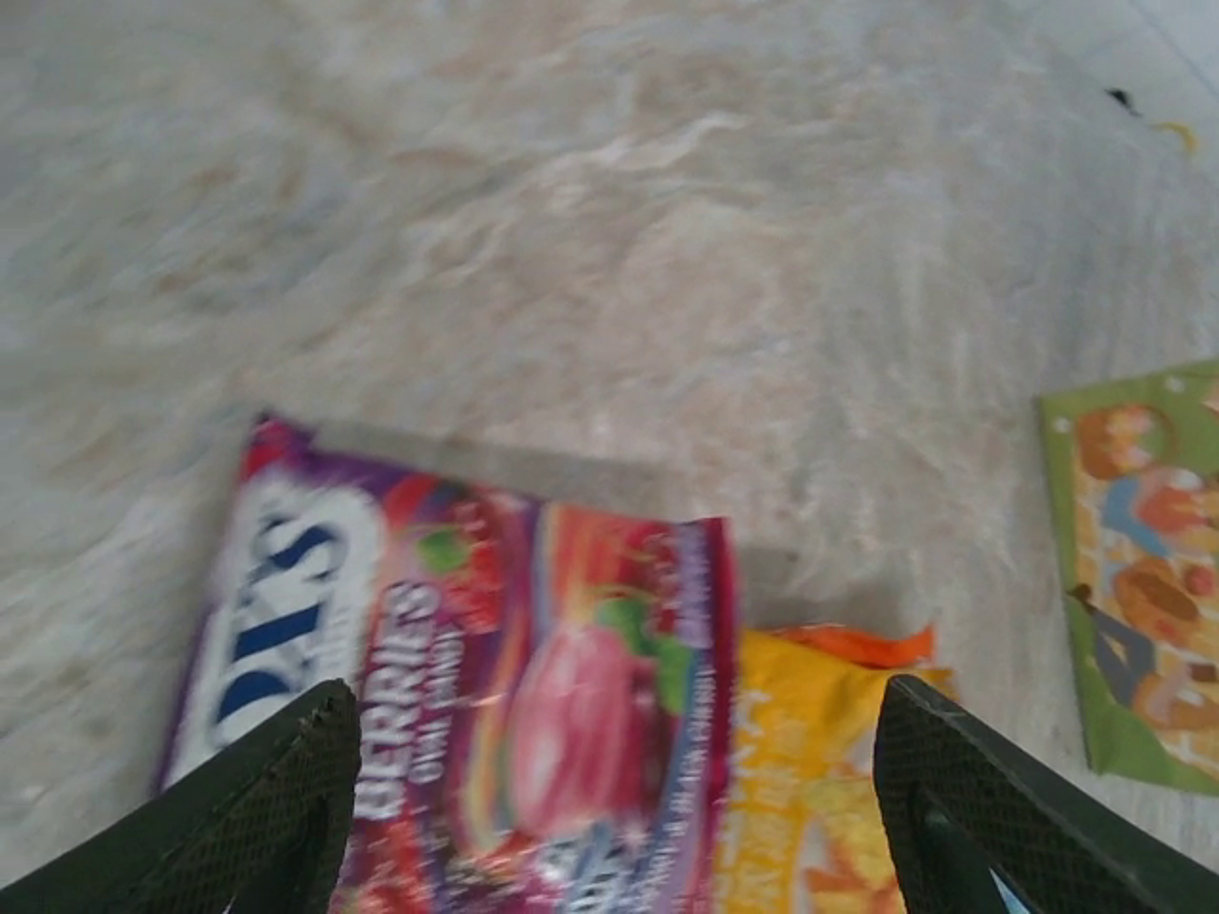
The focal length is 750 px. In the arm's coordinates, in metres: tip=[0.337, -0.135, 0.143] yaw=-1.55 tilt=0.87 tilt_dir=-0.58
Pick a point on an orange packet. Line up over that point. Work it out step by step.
Orange packet: pixel (821, 772)
Spot straight below the gripper: (387, 671)
Error right in the image ≈ 0.125 m
Error up in the image ≈ -0.034 m
Image right, in the arm's axes = (cos(yaw), sin(yaw)) = (cos(-1.55), sin(-1.55)) = (0.021, -1.000)
Image up, in the arm's axes = (-sin(yaw), cos(yaw)) = (1.000, 0.021)
Move = error right × image right + error up × image up = 0.125 × (0.021, -1.000) + (-0.034) × (1.000, 0.021) = (-0.031, -0.126) m
New position = tip + move = (0.337, -0.135) + (-0.031, -0.126) = (0.306, -0.261) m
Length of the move = √((-0.031)² + (-0.126)²) = 0.130 m
Lined up before moving (within 0.02 m)? 0.130 ≥ 0.02, so no
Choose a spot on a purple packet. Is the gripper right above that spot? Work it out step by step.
Purple packet: pixel (437, 669)
Spot straight below the gripper: (387, 671)
Error right in the image ≈ 0.012 m
Error up in the image ≈ 0.000 m
Image right, in the arm's axes = (cos(yaw), sin(yaw)) = (cos(-1.55), sin(-1.55)) = (0.021, -1.000)
Image up, in the arm's axes = (-sin(yaw), cos(yaw)) = (1.000, 0.021)
Move = error right × image right + error up × image up = 0.012 × (0.021, -1.000) + 0.000 × (1.000, 0.021) = (0.000, -0.012) m
New position = tip + move = (0.337, -0.135) + (0.000, -0.012) = (0.337, -0.147) m
Length of the move = √(0.000² + (-0.012)²) = 0.012 m
Lined up (within 0.02 m)? 0.012 < 0.02, so yes
